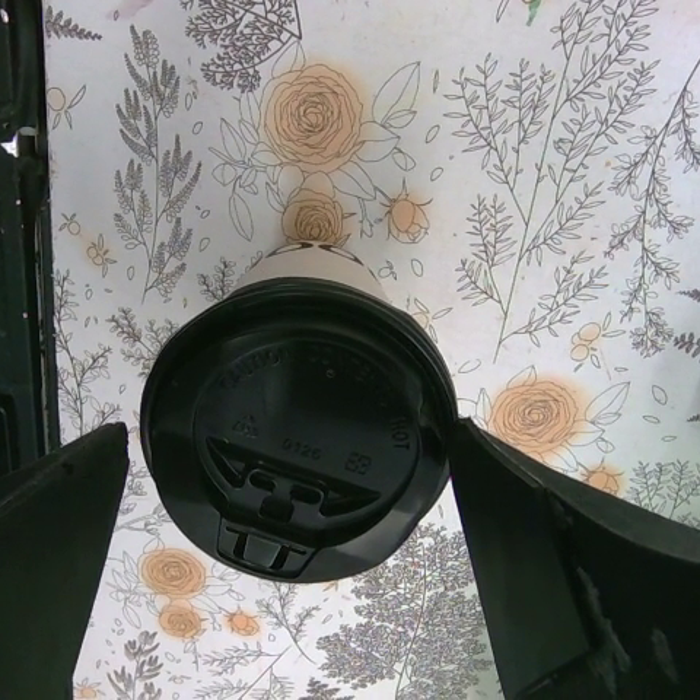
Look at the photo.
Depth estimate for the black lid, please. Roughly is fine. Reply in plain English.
Roughly 15 centimetres from the viewpoint.

